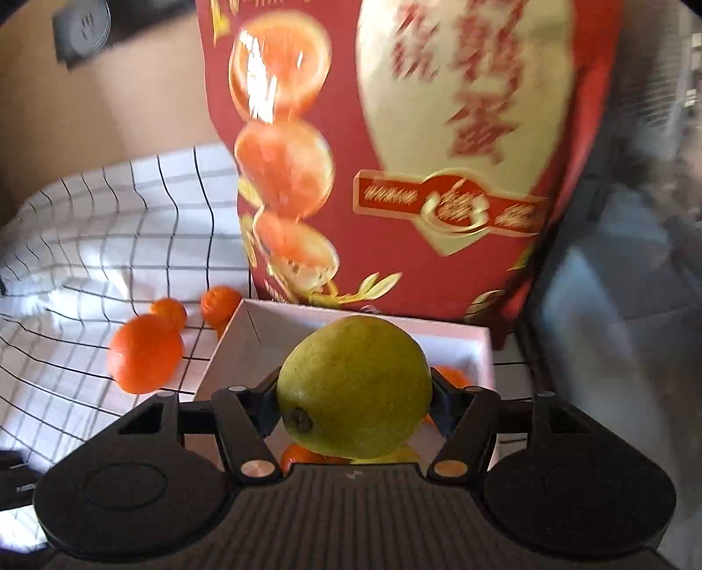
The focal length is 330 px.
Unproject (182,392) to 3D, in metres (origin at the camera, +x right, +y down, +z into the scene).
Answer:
(-0.163, 0.091, 0.268)

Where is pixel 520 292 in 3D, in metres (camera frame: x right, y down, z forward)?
(0.127, -0.003, 0.229)

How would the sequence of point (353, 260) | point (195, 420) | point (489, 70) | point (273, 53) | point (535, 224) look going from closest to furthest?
point (195, 420) → point (489, 70) → point (273, 53) → point (535, 224) → point (353, 260)

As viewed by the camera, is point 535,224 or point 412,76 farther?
point 535,224

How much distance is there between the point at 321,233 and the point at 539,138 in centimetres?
15.0

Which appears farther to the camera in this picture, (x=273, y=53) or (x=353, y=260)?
(x=353, y=260)

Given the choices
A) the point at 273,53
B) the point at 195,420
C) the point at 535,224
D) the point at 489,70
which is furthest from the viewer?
the point at 535,224

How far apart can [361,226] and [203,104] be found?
0.207 meters

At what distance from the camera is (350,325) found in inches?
4.34

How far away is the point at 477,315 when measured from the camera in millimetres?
235

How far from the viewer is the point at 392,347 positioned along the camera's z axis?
104mm

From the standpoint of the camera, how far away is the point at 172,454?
0.175 feet

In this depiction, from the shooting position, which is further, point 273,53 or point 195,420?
point 273,53

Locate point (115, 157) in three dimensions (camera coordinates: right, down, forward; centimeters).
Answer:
(-27.8, -16.1, 27.9)

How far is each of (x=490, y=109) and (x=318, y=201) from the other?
118 mm

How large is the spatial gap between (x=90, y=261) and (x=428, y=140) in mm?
394

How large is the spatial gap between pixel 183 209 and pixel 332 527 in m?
0.367

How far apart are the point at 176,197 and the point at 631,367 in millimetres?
431

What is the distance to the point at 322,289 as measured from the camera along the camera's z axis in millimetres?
248

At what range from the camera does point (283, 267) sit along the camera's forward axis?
0.837ft

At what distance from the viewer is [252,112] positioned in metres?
0.177

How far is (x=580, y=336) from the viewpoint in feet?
0.656

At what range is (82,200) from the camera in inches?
12.32
